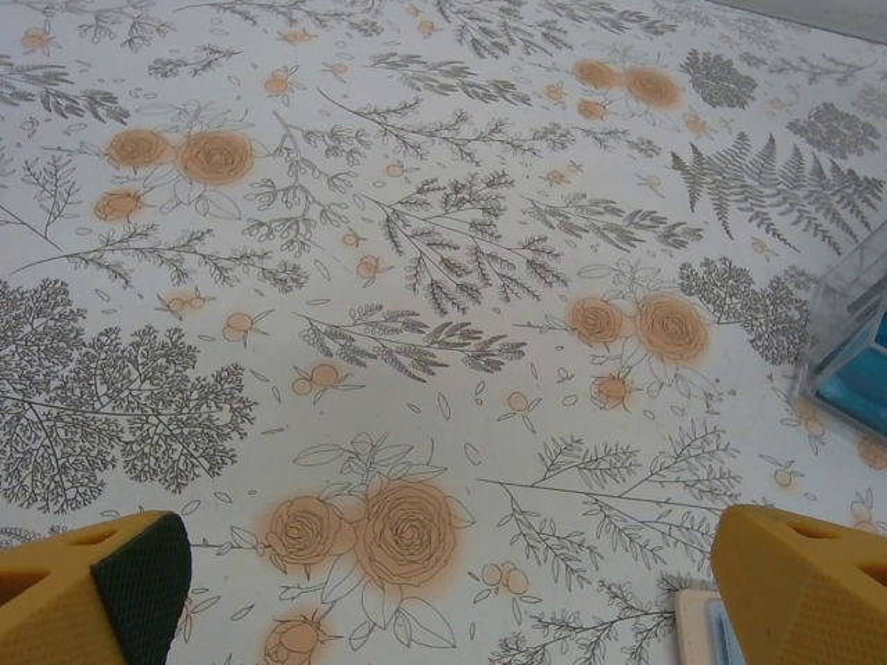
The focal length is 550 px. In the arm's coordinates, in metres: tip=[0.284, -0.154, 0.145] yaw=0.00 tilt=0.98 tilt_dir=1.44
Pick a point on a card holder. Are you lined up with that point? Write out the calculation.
Card holder: at (696, 626)
Spot straight below the gripper: (387, 598)
Offset right in the image: about 0.127 m
Offset up in the image: about -0.011 m
Image right, in the arm's axes = (cos(yaw), sin(yaw)) = (cos(0.00), sin(0.00)) = (1.000, 0.000)
Image up, in the arm's axes = (-sin(yaw), cos(yaw)) = (0.000, 1.000)
Move = offset right * image right + offset up * image up = 0.127 * (1.000, 0.000) + (-0.011) * (0.000, 1.000) = (0.127, -0.011) m
Target = tip + move = (0.284, -0.154) + (0.127, -0.011) = (0.411, -0.165) m
Distance to move = sqrt(0.127^2 + (-0.011)^2) = 0.127 m
Lined up (within 0.02 m)? 0.127 >= 0.02, so no
